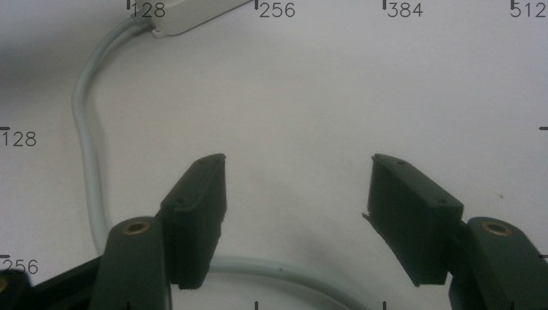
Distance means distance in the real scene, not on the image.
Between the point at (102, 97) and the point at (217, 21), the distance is 13.7 centimeters.
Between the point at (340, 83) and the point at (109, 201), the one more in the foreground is the point at (109, 201).
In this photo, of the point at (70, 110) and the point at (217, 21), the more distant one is the point at (217, 21).
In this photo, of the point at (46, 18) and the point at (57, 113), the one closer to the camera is the point at (57, 113).
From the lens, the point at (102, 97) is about 22.9 centimeters away.
